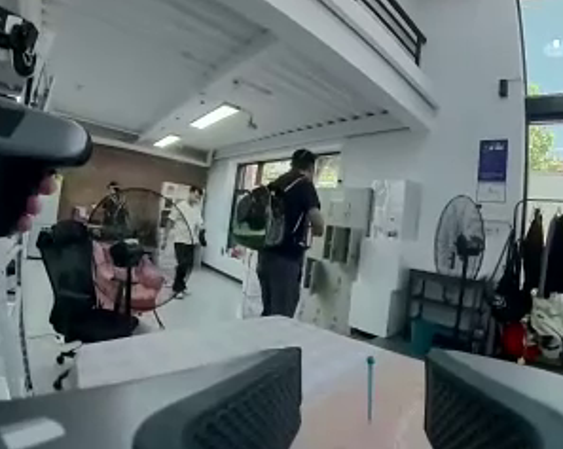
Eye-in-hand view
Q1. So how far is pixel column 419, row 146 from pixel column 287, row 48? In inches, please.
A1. Approximately 73.2 in

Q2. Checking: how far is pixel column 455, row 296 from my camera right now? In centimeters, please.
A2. Approximately 243.4 cm

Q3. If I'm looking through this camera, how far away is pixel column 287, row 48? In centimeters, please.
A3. Approximately 239.9 cm

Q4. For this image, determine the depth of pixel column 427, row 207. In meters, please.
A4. Approximately 2.879 m

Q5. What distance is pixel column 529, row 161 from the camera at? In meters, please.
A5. Approximately 2.166 m

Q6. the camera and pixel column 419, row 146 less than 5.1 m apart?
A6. Yep

